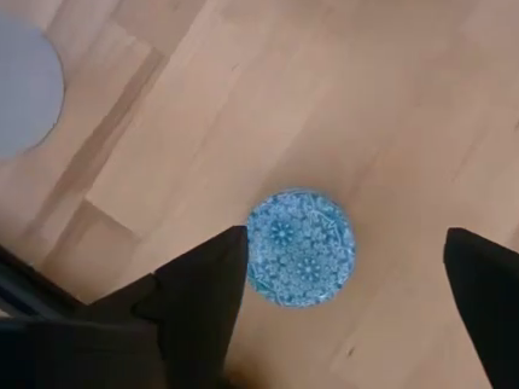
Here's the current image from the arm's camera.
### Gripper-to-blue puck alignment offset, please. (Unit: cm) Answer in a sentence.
The offset is 1.4 cm to the left and 5.1 cm down.

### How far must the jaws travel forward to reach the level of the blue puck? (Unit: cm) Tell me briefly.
About 8.5 cm, forward only.

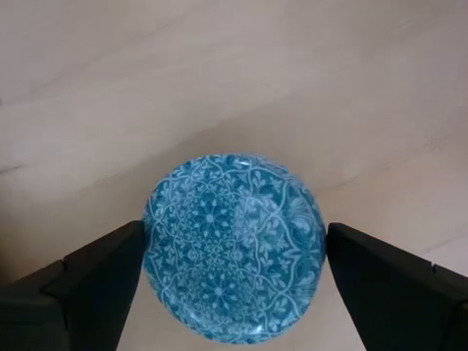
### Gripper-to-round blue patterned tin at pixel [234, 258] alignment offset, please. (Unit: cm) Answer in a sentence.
The offset is 0.1 cm to the left and 0.4 cm down.

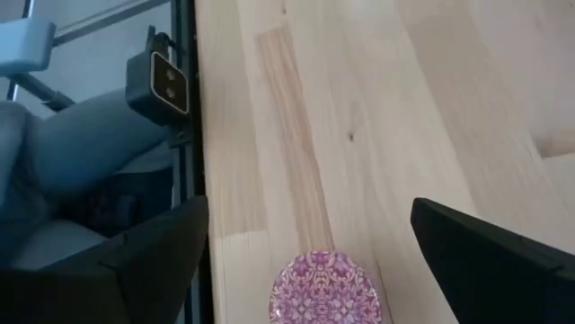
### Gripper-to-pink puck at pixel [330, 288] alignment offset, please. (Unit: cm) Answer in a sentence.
The offset is 1.2 cm to the right and 6.1 cm down.

